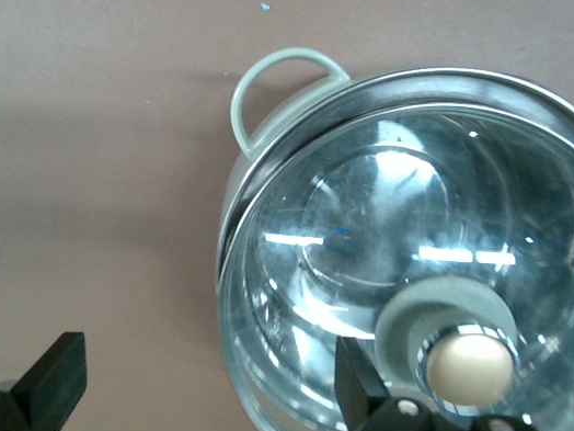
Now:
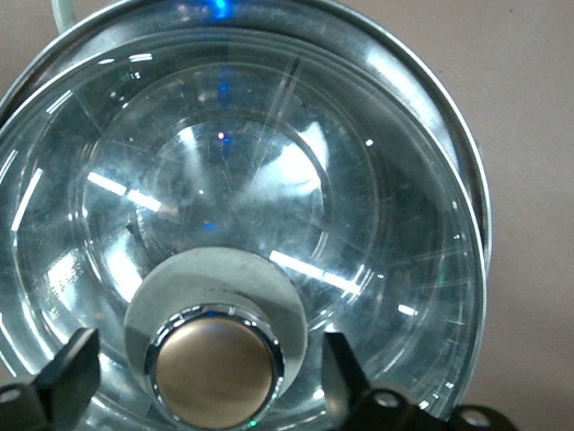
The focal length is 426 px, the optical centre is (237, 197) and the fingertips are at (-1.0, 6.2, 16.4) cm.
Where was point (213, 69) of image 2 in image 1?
[331, 137]
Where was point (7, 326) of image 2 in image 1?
[266, 376]
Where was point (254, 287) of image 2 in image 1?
[465, 299]
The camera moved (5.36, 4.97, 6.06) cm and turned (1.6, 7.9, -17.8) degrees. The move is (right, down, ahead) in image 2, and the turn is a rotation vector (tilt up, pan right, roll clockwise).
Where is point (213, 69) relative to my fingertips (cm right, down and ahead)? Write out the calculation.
In image 1: (331, 137)
Lens distortion: small
Corrected for the turn = (331, 137) rotated by (-1.6, -7.9, 17.8) degrees = (283, 172)
Shift in y = 172 - 69 = 103 px
Pixels from centre = 172 - 197 = -25 px
Depth = (focal length * move down - pixels from centre * move ahead) / shift = (426 * 4.97 - (-25) * 6.06) / 103 = (2117.22 - (-151.5)) / 103 = 2268.72 / 103 = 22.0 cm
Right of the camera = (x - centre x) * depth / focal length = (213 - 237) * 22.0 / 426 = -1.2 cm
Down from the camera = (y - centre y) * depth / focal length = (69 - 197) * 22.0 / 426 = -6.6 cm
Offset = (right, down, depth) - fingertips = (-1.2, -6.6, 22.0) - (-1.0, 6.2, 16.4) = (-0.2, -12.8, 5.6) cm
Between the fingers? no
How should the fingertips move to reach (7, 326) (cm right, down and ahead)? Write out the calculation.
In image 1: (266, 376)
Lens distortion: small
Corrected for the turn = (266, 376) rotated by (-1.6, -7.9, 17.8) degrees = (149, 383)
Shift in x = 149 - 7 = 142 px
Pixels from centre = 149 - 237 = -88 px
Depth = (focal length * move right - pixels from centre * move ahead) / shift = (426 * 5.36 - (-88) * 6.06) / 142 = (2283.36 - (-533.28)) / 142 = 2816.64 / 142 = 19.8 cm
Right of the camera = (x - centre x) * depth / focal length = (7 - 237) * 19.8 / 426 = -10.7 cm
Down from the camera = (y - centre y) * depth / focal length = (326 - 197) * 19.8 / 426 = 6.0 cm
Offset = (right, down, depth) - fingertips = (-10.7, 6.0, 19.8) - (-1.0, 6.2, 16.4) = (-9.7, -0.2, 3.4) cm
Between the fingers? no
